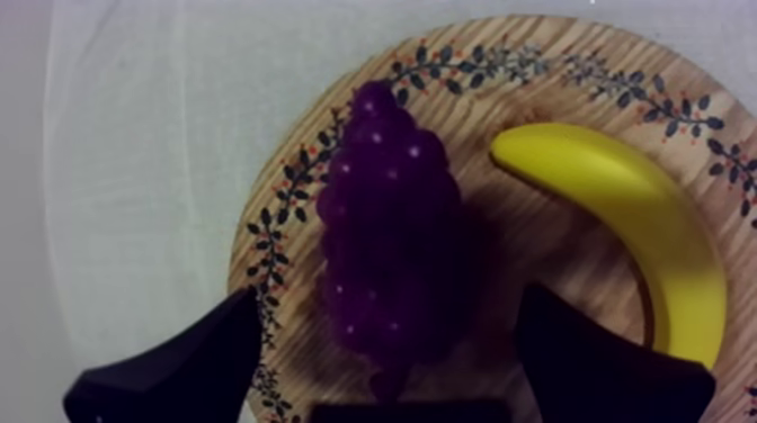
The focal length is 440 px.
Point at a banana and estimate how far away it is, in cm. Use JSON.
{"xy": [648, 231], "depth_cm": 14.2}
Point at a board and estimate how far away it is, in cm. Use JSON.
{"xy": [562, 64], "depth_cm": 17.0}
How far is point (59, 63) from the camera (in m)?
0.30
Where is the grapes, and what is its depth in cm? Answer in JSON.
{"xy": [389, 231], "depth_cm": 16.4}
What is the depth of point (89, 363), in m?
0.33
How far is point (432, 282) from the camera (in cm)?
16.6
